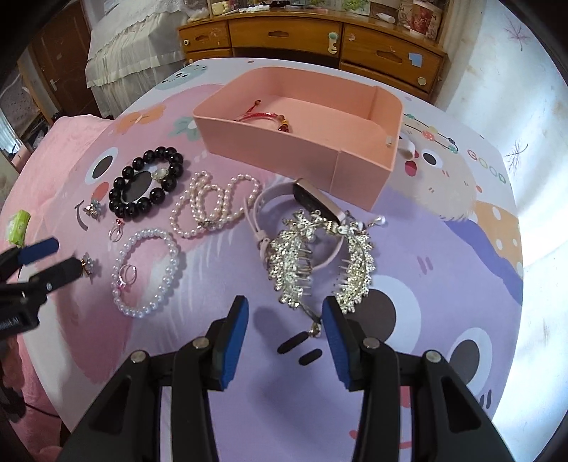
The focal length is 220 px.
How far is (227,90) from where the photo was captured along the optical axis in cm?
17.9

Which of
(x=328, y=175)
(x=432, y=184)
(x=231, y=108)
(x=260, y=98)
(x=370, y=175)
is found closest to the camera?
(x=370, y=175)

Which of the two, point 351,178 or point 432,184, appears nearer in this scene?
point 351,178

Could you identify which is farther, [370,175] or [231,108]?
[231,108]

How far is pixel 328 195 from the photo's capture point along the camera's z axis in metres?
0.168

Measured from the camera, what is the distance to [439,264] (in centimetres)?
14.2

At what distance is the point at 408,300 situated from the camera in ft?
0.437

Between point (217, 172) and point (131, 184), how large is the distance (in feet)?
0.346

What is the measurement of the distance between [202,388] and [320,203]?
12.3 centimetres

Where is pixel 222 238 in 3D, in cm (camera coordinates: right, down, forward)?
(-4.6, -0.5, 15.7)

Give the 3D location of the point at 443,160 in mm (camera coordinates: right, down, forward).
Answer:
(185, -99, 189)

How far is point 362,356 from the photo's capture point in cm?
6.9

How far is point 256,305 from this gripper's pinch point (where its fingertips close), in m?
0.021

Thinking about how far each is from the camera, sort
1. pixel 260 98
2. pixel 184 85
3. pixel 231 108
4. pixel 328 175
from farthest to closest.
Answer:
pixel 184 85 > pixel 260 98 > pixel 231 108 > pixel 328 175

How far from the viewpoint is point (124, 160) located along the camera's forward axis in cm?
20.5

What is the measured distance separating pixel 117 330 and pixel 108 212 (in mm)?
125

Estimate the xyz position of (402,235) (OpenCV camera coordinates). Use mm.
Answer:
(92, -8, 153)

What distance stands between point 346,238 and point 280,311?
0.065 meters

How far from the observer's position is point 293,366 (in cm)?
12.1

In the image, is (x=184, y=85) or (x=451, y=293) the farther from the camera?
(x=184, y=85)

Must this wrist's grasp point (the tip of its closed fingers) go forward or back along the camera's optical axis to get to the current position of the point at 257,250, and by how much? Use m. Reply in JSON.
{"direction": "forward", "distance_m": 0.022}

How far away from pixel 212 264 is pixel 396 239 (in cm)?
13.9

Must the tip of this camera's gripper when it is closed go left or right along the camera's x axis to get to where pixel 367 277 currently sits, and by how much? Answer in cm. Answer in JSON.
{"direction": "right", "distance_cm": 5.4}

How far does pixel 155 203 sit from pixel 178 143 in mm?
88

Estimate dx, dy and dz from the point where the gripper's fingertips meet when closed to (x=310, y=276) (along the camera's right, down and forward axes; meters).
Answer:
(0.015, -0.017, 0.003)

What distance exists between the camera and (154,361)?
0.071 metres

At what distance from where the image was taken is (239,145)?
16.6 centimetres
